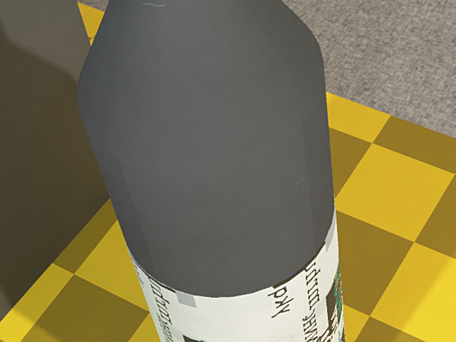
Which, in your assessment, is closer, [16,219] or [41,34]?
[41,34]

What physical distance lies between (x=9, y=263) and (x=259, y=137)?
0.279 metres

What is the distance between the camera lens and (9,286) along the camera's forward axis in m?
0.586

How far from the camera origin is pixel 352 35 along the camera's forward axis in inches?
74.00

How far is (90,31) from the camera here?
734 millimetres

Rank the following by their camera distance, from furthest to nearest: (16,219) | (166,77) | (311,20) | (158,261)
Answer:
(311,20) > (16,219) > (158,261) > (166,77)

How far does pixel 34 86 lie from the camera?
1.757 feet

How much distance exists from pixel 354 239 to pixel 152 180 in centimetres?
26.9

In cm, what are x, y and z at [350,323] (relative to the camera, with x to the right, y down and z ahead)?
(6.6, 8.2, 56.3)

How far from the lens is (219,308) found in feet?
1.335

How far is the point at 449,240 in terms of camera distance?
0.588 meters

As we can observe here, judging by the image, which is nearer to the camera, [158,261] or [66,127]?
[158,261]

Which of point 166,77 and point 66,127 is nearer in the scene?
point 166,77

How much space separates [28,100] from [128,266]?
0.123 m

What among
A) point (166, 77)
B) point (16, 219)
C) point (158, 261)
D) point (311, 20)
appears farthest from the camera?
point (311, 20)

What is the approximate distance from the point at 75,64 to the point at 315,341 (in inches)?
8.10

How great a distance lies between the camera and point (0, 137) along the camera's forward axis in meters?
0.529

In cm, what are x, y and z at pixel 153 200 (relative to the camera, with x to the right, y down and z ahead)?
(-2.6, 1.0, 35.9)

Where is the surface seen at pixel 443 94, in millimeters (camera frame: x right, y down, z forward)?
(365, -130, 1766)

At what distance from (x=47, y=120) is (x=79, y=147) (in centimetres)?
3.9

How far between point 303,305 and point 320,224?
41mm

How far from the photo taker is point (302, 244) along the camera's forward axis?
1.295 ft

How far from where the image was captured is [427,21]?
6.166 feet
